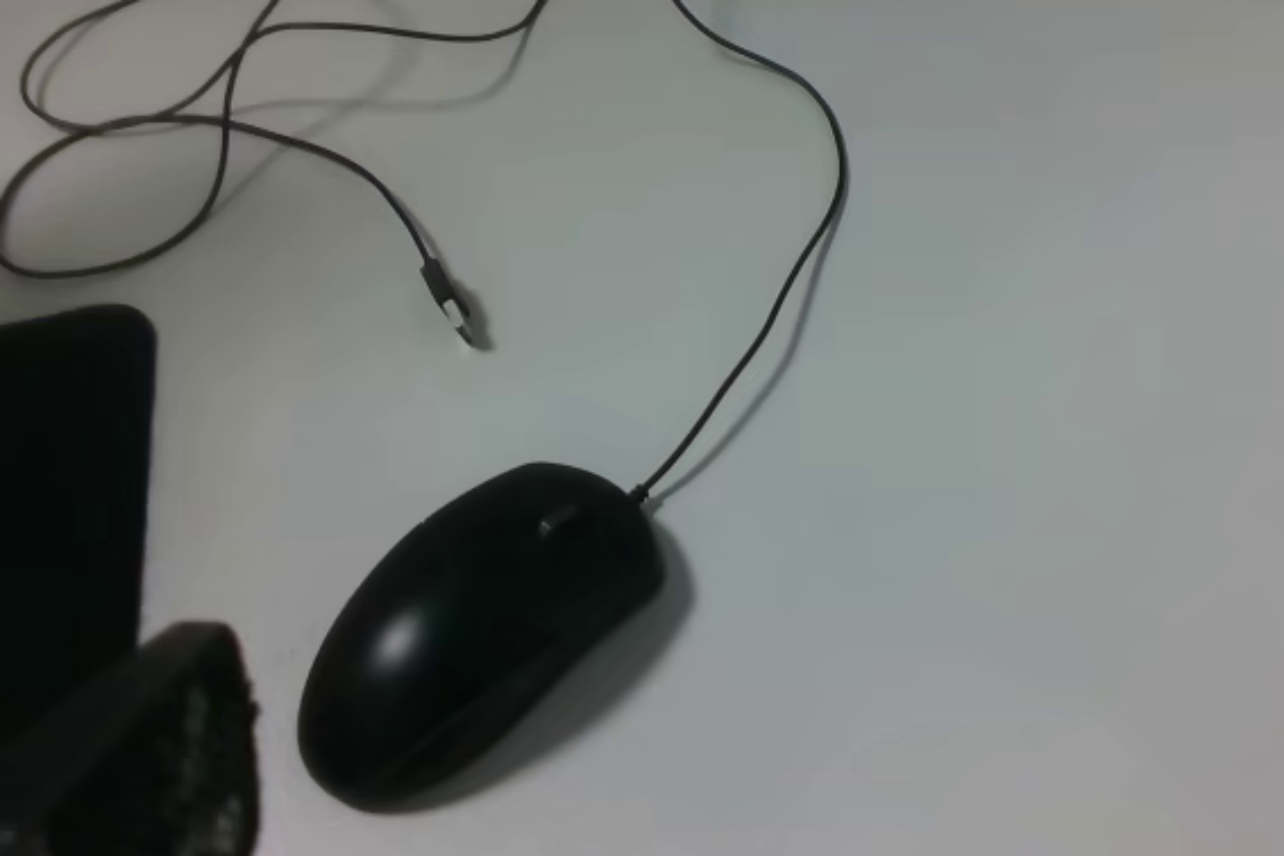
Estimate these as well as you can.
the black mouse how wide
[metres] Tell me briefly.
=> 0.059 m, roughly.
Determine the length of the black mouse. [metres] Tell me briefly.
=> 0.111 m, roughly.
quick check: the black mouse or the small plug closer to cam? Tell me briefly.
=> The black mouse is closer to the camera.
